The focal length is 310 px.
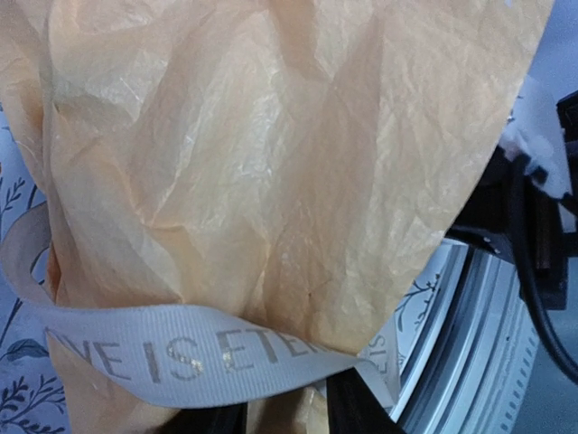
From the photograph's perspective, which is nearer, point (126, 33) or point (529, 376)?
point (126, 33)

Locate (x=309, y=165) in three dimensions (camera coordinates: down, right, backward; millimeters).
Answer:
(-14, 6, -86)

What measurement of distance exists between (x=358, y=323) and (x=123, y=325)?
0.064m

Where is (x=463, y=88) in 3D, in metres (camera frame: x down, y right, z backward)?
(-0.033, 0.047, -0.068)

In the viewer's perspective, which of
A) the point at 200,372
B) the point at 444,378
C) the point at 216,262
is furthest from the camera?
the point at 444,378

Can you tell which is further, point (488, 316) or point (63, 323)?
point (488, 316)

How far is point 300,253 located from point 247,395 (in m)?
0.042

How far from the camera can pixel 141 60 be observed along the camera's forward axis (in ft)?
0.233

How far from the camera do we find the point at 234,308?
0.085 m

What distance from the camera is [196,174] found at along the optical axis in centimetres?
7.8

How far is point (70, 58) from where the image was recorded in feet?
0.206

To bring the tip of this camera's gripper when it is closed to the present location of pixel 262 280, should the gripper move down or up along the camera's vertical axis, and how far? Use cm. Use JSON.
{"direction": "up", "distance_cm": 3.1}

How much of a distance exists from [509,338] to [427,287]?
0.120 meters

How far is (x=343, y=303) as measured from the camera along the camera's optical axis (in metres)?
0.084

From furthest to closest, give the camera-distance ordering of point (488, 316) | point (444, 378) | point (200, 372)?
point (488, 316), point (444, 378), point (200, 372)

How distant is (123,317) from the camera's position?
0.062m

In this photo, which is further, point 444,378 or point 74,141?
point 444,378

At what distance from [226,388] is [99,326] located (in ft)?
0.110

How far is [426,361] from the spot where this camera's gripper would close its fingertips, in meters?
0.141

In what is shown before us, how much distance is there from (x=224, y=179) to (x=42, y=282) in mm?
110

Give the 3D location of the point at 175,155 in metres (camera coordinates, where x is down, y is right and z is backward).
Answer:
(-0.015, -0.028, -0.074)

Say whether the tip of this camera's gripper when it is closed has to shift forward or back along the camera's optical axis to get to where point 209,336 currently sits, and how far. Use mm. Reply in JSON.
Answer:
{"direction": "back", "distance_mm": 29}

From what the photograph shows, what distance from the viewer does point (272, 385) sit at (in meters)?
0.064

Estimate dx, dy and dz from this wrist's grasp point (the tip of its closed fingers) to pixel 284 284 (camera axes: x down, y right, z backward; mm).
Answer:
(-31, -1, 3)

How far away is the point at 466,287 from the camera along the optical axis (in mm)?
210

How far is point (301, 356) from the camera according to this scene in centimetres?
7.1

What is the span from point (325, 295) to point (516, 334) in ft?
0.812
